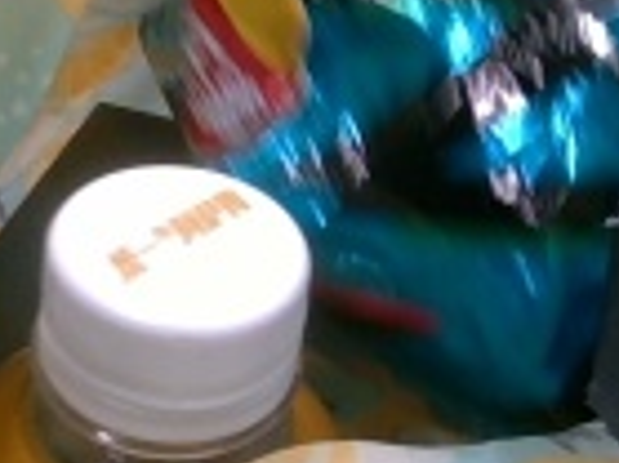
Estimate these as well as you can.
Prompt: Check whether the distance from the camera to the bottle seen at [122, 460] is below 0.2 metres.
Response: yes

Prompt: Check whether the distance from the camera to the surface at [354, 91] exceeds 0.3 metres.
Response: no

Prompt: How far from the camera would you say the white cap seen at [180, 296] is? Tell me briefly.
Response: Approximately 0.100 metres.

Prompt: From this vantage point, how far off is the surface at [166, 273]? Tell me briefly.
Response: Roughly 0.102 metres from the viewpoint.

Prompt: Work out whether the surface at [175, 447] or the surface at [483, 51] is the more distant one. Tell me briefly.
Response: The farther one is the surface at [483, 51].

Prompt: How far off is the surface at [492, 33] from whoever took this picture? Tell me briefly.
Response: I'd say 0.144 metres.

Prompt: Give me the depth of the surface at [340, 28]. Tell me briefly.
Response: 0.144 metres from the camera.

